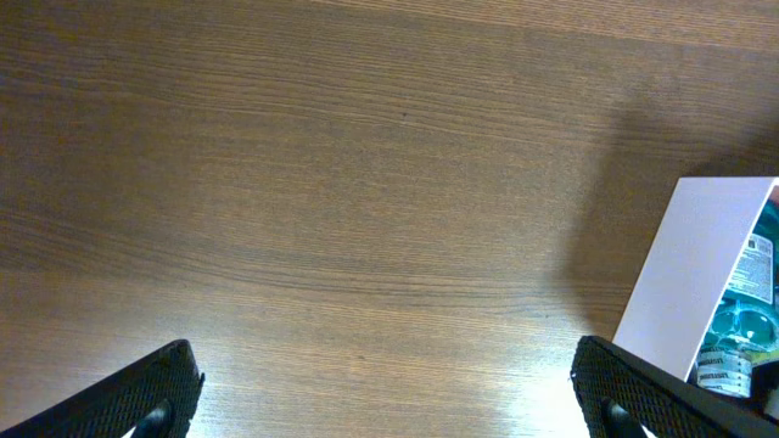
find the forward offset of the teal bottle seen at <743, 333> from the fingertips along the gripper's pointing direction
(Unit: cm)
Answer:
~16.9 centimeters
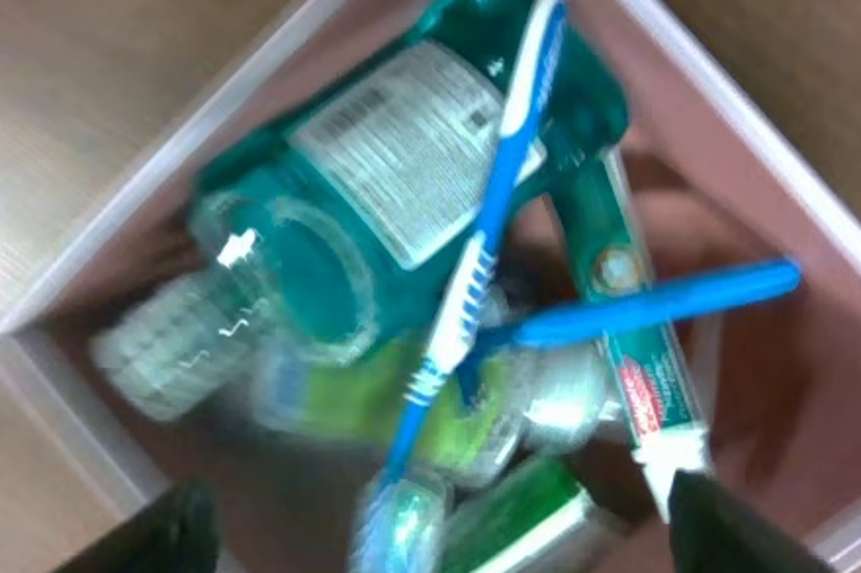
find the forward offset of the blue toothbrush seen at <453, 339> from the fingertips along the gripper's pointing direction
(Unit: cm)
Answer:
~9.0 centimeters
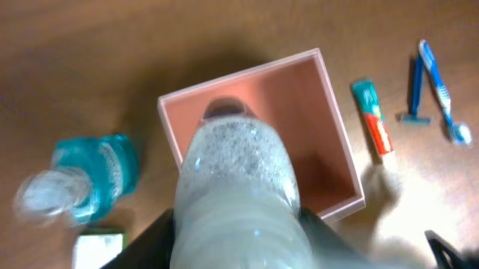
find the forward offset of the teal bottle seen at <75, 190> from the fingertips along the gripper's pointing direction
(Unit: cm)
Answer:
~8.2 centimeters
